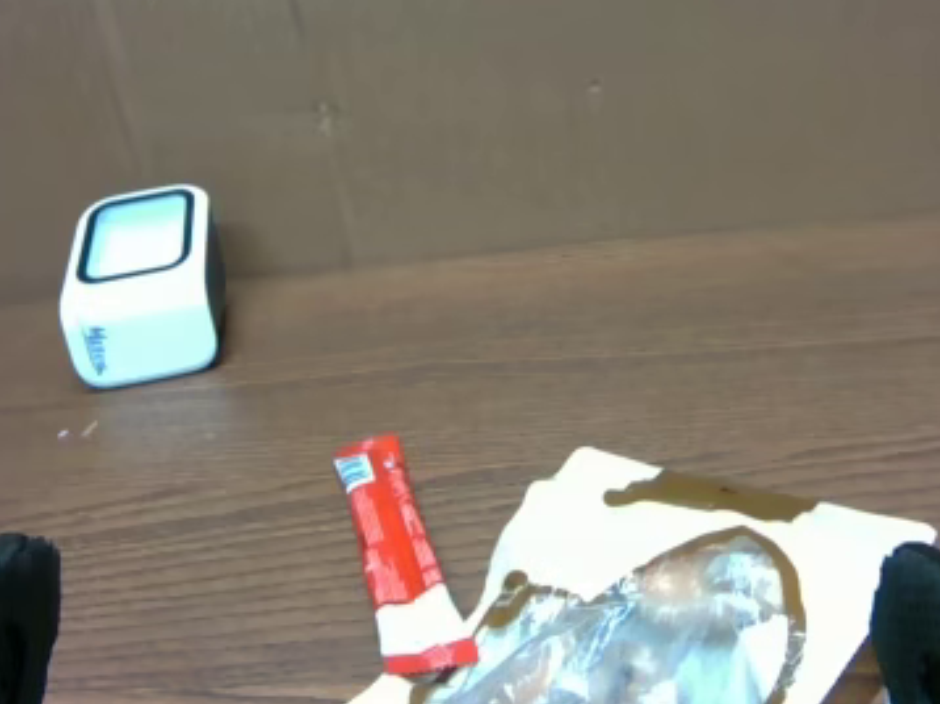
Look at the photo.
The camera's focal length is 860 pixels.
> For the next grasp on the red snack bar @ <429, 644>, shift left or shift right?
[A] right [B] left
[B] left
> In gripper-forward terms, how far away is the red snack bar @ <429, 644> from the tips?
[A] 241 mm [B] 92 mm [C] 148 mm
[C] 148 mm
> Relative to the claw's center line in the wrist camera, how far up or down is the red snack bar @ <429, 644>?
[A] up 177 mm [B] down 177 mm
[B] down 177 mm
